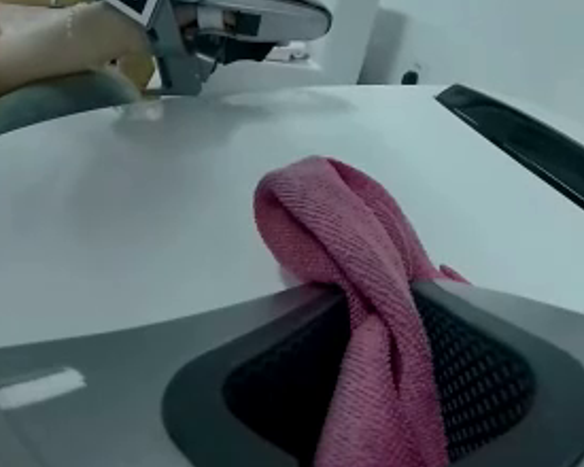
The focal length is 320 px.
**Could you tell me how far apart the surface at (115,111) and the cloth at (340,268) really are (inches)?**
9.9

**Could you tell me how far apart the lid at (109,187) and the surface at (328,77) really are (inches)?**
27.8

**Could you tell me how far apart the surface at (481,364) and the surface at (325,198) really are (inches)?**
2.6

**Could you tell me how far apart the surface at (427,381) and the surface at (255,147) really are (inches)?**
7.1

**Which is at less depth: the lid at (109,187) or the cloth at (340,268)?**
cloth

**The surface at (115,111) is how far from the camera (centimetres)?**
25.8

